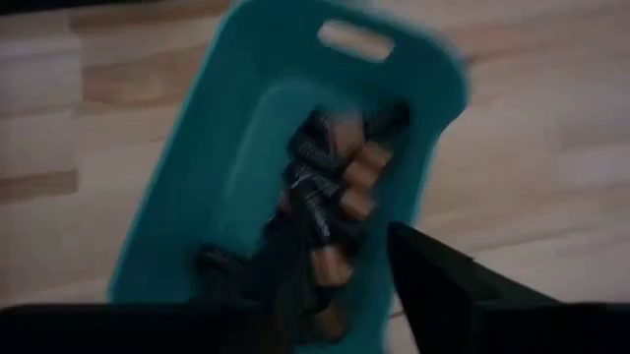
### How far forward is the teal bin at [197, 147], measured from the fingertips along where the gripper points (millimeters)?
39 mm.

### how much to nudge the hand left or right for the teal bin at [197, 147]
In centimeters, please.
Left by 6.3 cm.

